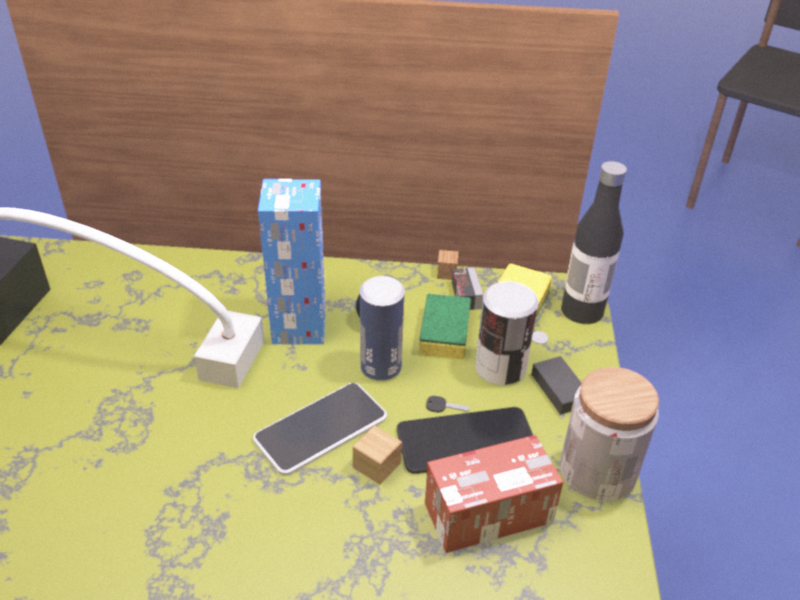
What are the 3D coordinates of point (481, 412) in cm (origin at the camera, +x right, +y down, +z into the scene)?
(9.8, 13.6, 100.6)

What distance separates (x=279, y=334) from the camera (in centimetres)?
108.6

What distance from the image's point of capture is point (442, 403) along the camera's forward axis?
1022mm

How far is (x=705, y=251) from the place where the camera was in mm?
2720

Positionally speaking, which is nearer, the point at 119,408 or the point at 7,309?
the point at 119,408

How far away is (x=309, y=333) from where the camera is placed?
108.7cm

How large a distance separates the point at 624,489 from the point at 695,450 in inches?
50.53

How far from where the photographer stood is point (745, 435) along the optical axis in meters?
2.124

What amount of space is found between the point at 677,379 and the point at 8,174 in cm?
235.3

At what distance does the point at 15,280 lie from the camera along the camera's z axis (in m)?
1.088

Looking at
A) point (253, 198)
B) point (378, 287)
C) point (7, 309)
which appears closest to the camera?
point (378, 287)

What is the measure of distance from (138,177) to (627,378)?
105.1 centimetres

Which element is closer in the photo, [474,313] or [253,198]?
[474,313]

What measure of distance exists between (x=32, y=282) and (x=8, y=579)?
0.434m

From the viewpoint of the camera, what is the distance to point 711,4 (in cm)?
438.9

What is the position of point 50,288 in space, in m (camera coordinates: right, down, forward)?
(-0.490, -0.016, 1.168)

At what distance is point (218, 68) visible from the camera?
1.412 metres

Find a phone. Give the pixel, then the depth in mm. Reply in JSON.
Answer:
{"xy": [458, 434], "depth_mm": 979}
